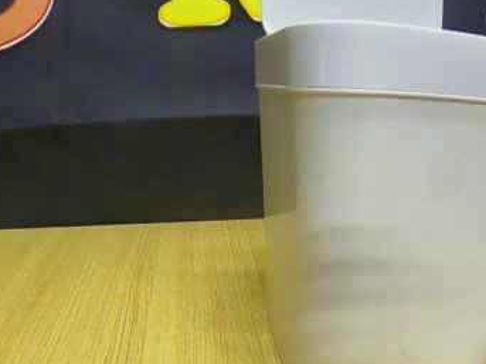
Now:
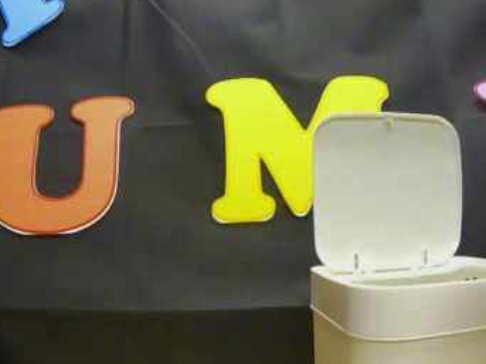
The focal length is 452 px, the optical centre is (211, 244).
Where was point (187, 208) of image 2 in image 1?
[131, 16]
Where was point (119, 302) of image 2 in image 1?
[54, 123]
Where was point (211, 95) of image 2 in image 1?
out of view
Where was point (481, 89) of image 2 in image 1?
out of view
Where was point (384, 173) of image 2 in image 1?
out of view
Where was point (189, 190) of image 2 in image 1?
out of view
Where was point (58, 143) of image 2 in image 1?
out of view
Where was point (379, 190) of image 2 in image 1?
out of view
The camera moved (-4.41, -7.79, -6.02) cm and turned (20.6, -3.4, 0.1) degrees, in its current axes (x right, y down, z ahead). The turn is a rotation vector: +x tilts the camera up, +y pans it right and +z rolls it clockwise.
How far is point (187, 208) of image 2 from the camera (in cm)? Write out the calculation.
In image 1: (131, 16)
Lens distortion: too large to triangulate
Estimated depth ≈ 75.7 cm
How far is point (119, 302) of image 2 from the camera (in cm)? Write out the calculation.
In image 1: (54, 123)
Lens distortion: too large to triangulate
Estimated depth ≈ 73.7 cm
